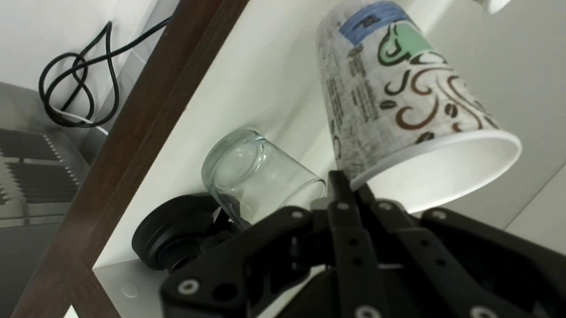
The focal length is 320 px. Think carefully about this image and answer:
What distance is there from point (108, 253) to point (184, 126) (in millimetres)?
123

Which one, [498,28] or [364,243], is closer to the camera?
[364,243]

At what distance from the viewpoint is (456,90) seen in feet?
0.472

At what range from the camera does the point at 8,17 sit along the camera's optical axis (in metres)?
0.657

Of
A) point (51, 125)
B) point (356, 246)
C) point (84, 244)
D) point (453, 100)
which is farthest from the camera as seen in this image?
point (51, 125)

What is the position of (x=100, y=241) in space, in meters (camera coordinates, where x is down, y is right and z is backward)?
(0.064, -0.145, -0.255)

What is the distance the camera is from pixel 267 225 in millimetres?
113

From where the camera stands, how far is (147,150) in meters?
0.239

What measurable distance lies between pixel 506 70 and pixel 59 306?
53.9 cm

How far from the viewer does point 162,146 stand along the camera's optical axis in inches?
9.15

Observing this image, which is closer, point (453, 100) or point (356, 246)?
point (356, 246)

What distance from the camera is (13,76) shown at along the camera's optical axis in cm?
72.8

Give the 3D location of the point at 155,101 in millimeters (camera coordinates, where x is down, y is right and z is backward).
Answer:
(-43, -95, -238)

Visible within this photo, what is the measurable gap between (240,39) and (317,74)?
115 mm

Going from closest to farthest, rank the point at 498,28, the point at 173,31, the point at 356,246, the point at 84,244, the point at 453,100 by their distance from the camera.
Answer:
the point at 356,246, the point at 453,100, the point at 173,31, the point at 84,244, the point at 498,28

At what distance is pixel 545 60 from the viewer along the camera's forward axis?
0.390 meters

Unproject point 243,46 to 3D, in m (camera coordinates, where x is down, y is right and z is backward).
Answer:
(-0.080, -0.029, -0.227)

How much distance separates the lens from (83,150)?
723 millimetres

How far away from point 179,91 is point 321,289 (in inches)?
7.27

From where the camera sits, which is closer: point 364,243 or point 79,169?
point 364,243

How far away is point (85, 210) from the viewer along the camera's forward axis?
267 millimetres

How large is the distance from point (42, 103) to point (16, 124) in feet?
0.482

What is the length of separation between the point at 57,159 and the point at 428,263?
0.699 m
